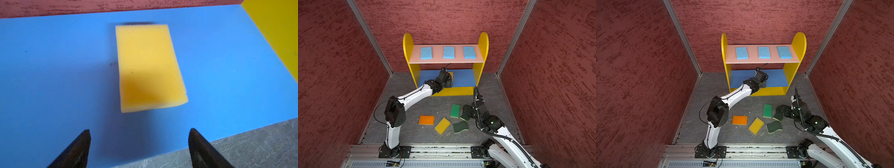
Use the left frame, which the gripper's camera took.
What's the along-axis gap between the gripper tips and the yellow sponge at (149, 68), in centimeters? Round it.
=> Approximately 6cm.
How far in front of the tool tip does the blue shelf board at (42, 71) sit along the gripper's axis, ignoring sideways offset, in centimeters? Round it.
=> 7cm from the fingertips.
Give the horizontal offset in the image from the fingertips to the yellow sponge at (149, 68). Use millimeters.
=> About 14mm right, I think.
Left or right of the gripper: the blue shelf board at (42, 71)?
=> Should be left.
